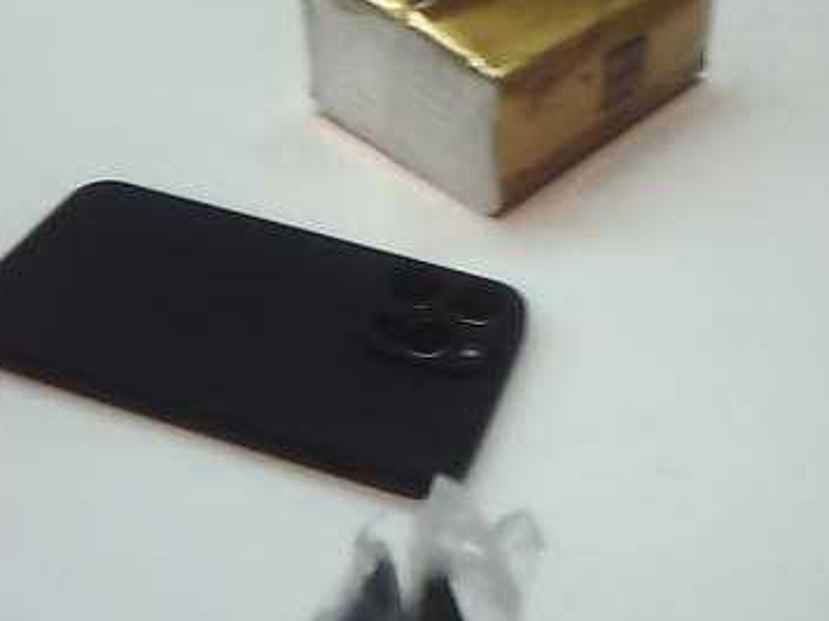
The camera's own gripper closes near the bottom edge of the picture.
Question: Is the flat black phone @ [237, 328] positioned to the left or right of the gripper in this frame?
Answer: left

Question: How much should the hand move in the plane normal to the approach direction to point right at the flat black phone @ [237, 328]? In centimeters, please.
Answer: 7.3 left, then 11.1 down

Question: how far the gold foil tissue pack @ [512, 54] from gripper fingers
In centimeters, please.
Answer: 27.0

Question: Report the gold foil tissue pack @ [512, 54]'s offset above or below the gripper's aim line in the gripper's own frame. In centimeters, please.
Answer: 5.3 down

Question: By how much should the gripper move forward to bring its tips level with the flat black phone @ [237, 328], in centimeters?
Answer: 19.1

